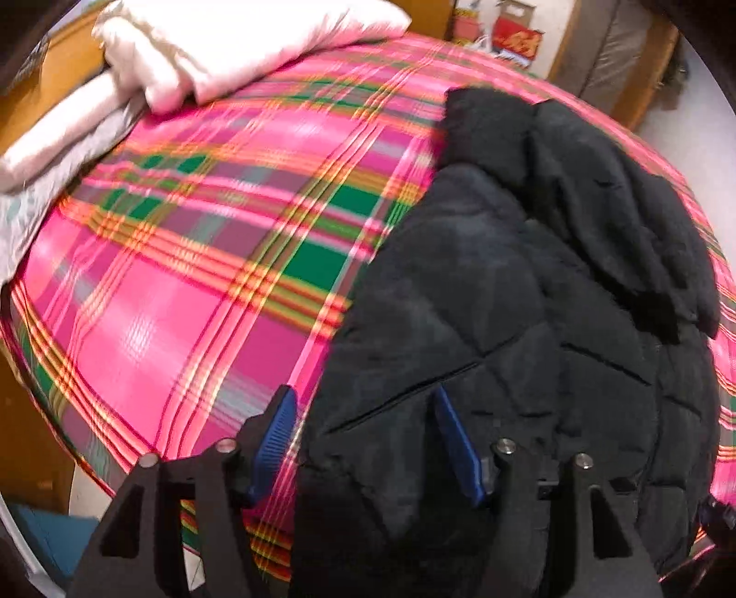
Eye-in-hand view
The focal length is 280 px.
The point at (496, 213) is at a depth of 0.18m.
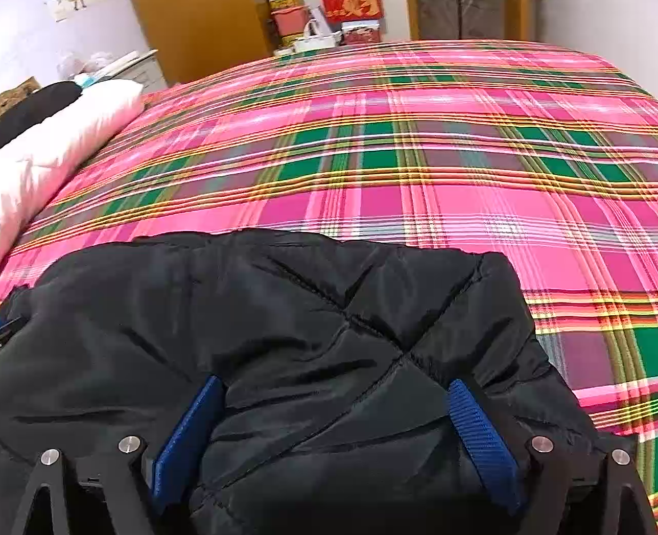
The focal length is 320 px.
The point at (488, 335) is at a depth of 0.12m.
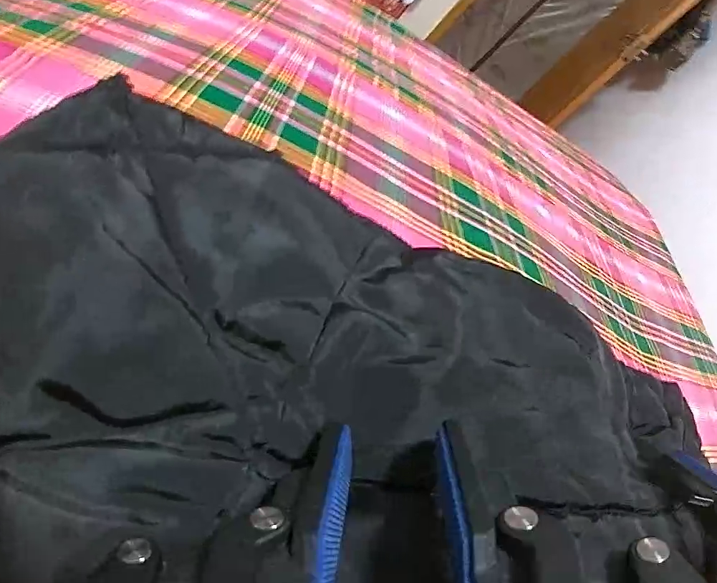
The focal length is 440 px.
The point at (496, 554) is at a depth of 0.06m.
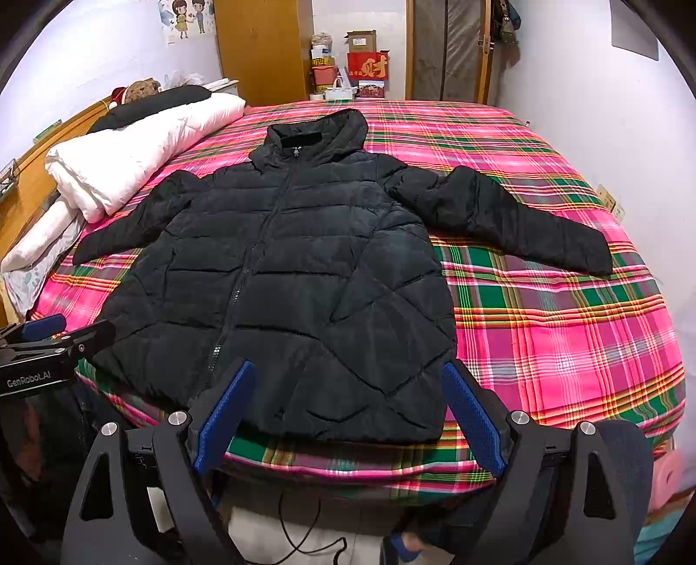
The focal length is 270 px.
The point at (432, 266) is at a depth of 0.32m.
